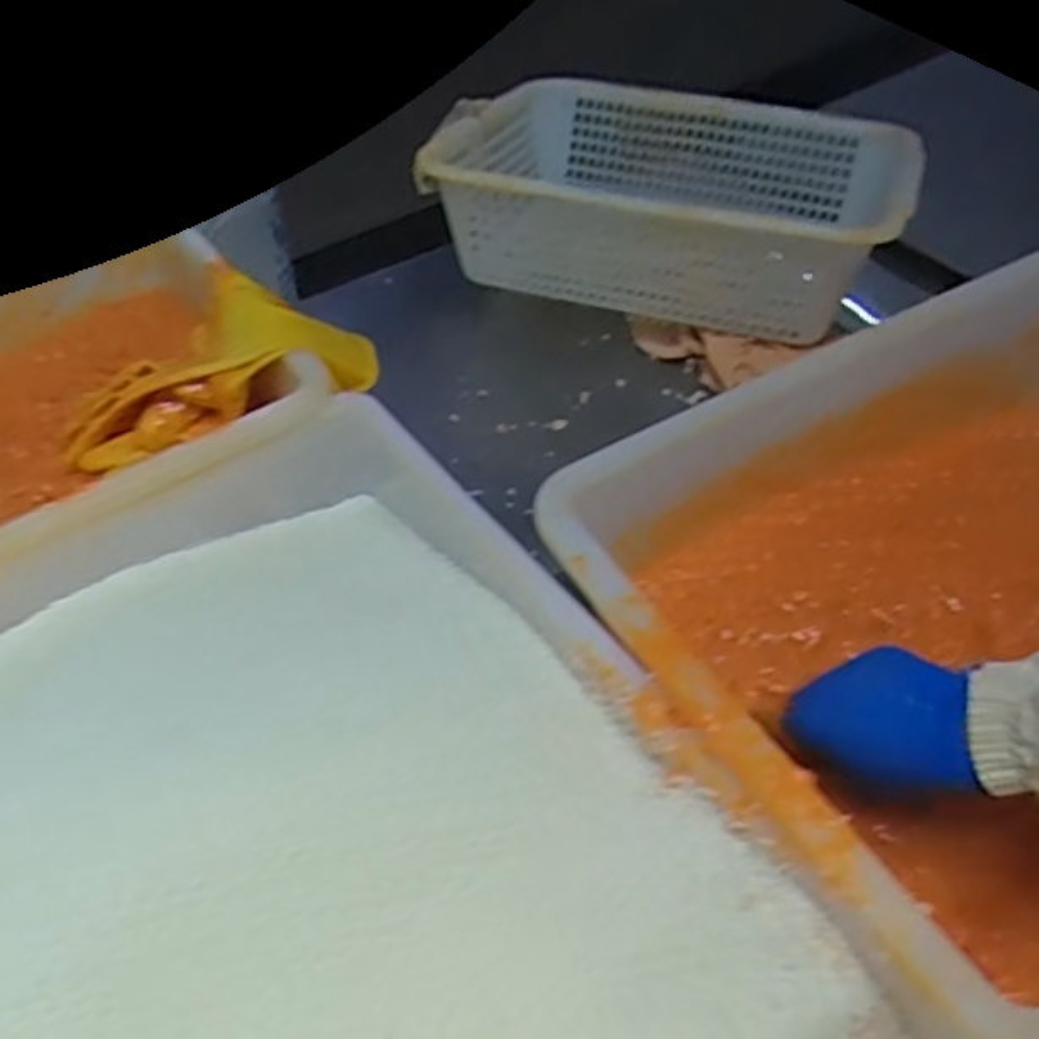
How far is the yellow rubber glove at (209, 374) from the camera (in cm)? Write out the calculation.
Edge pixels: (65, 442), (374, 345)
Actual size: about 26.3 cm
Apparent size = sqrt((374 - 65)^2 + (442 - 345)^2) = 324 px
Focal length: about 950 px
Depth = focal length * actual size / apparent size = 950 * 26.3 / 324 = 77.1 cm
